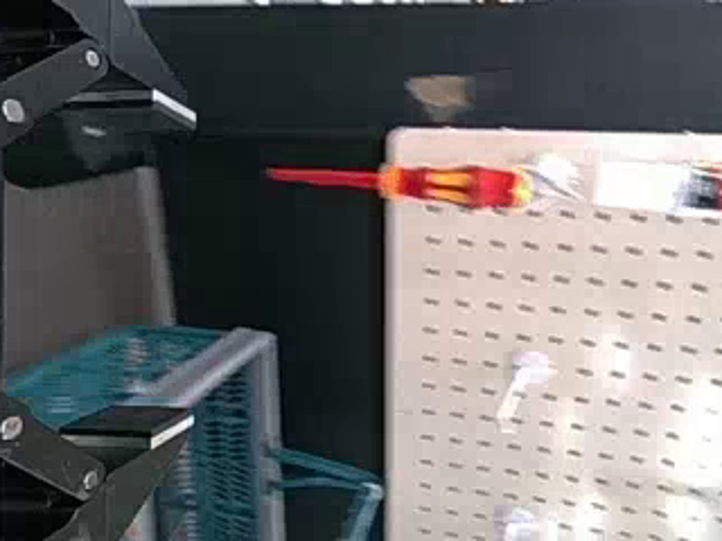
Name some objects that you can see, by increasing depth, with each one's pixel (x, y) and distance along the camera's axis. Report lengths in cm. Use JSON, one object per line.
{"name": "red yellow screwdriver", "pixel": [463, 185], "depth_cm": 33.4}
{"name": "white plastic hook", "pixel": [556, 176], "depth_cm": 40.2}
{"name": "white plastic hook", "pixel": [531, 368], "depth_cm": 45.6}
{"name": "teal plastic basket", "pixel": [219, 485], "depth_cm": 51.8}

